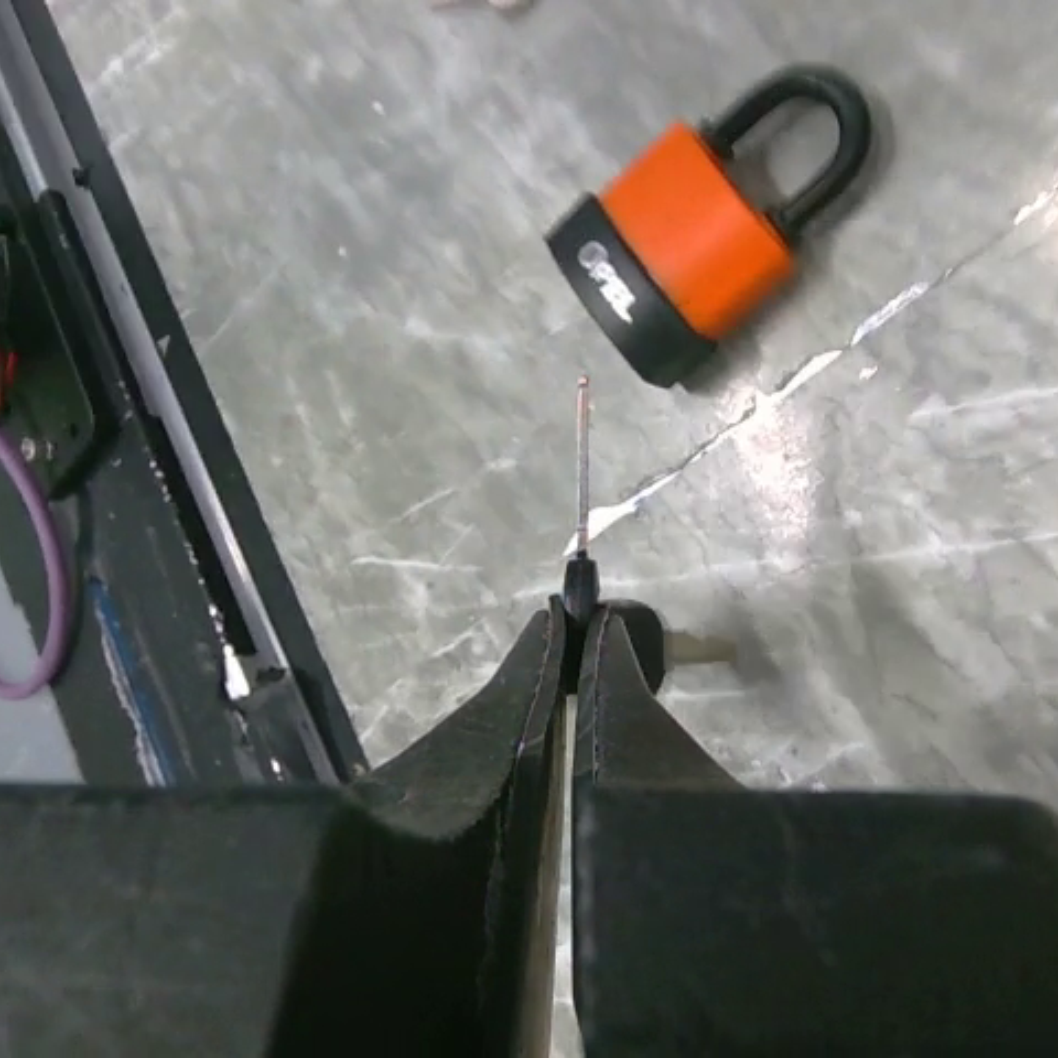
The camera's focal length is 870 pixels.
Prompt: How far is the padlock seen at [671, 258] from me, looking through this camera?
[A] 18.7 centimetres [B] 32.0 centimetres
Response: A

Prompt: length the padlock seen at [671, 258] please
[A] 3.5 centimetres [B] 7.2 centimetres
Response: B

Prompt: What's the actual width across the padlock seen at [671, 258]?
[A] 8.9 centimetres [B] 18.9 centimetres [C] 2.0 centimetres [D] 4.2 centimetres
Response: D

